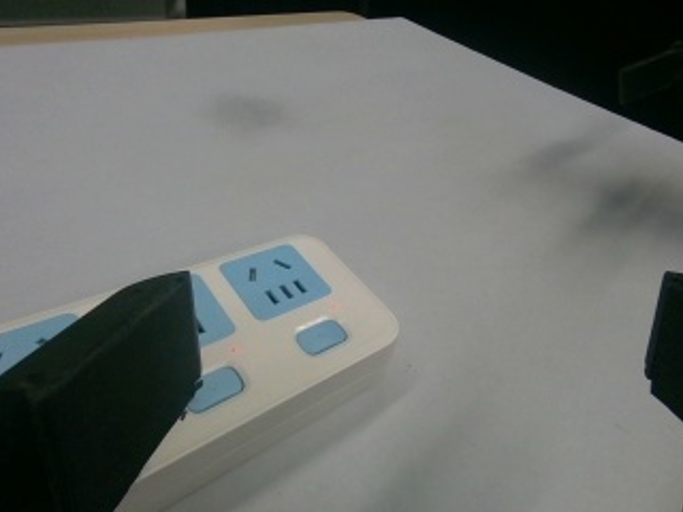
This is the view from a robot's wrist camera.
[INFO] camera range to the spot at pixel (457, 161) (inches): 14
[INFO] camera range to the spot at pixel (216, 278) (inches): 7
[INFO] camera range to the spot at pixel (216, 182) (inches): 11
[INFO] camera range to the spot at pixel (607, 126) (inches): 19
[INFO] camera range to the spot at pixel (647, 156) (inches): 17
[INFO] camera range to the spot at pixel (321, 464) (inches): 7
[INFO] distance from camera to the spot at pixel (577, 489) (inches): 7
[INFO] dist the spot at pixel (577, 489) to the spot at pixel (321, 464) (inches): 4
